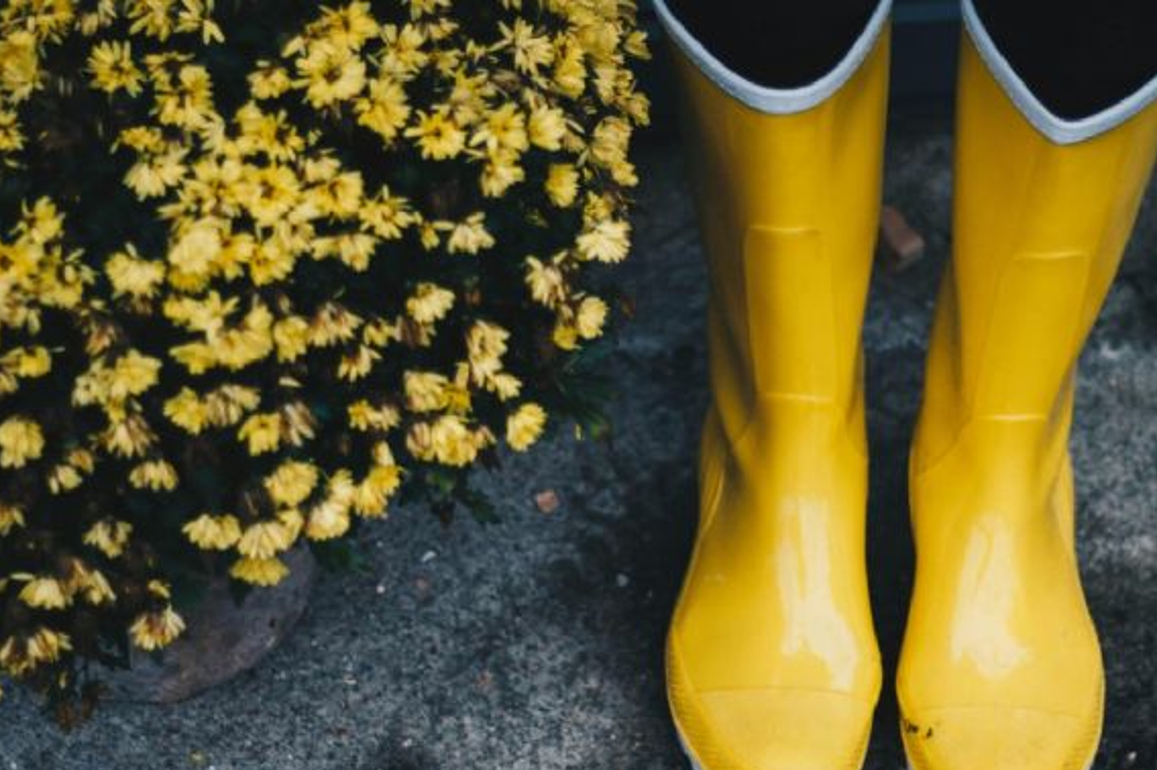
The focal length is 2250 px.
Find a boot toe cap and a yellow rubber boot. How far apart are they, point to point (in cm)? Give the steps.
Boot toe cap: pixel (999, 766), depth ≈ 113.8 cm
Yellow rubber boot: pixel (1009, 457), depth ≈ 114.4 cm
Difference in the image plane ≈ 15.7 cm
Depth difference = 114.4 - 113.8 = 0.6 cm
Distance = sqrt(difference in the image plane^2 + depth difference^2) = sqrt(15.7^2 + 0.6^2) = 15.7 cm
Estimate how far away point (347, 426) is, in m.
0.996
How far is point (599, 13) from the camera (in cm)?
104.6
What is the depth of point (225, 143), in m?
0.938
